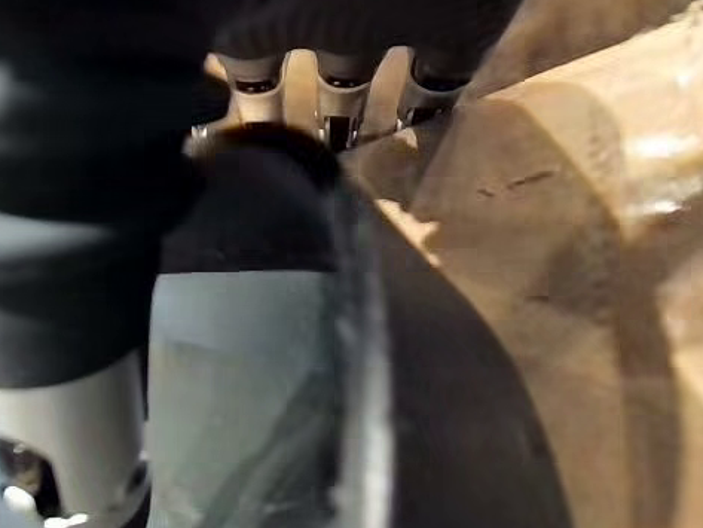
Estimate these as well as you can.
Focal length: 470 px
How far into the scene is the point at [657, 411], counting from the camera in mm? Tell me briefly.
Estimated at 78 millimeters.
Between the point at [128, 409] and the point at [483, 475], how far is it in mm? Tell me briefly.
It comes to 52 millimeters.
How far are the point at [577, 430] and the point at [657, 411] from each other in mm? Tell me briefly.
Somewhere around 12 millimeters.
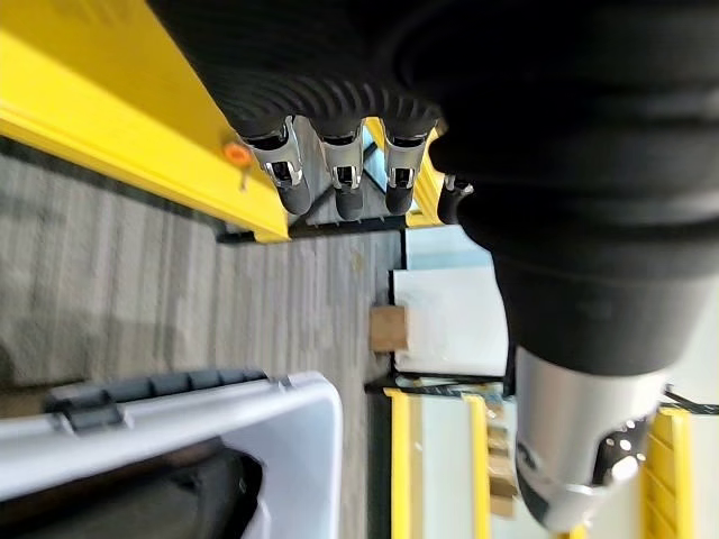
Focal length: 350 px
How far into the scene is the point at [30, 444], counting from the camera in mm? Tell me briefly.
Estimated at 143 millimeters.
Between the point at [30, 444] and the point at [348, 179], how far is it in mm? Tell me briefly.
It comes to 174 millimeters.
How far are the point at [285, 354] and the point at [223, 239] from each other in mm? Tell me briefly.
Somewhere around 368 millimeters.
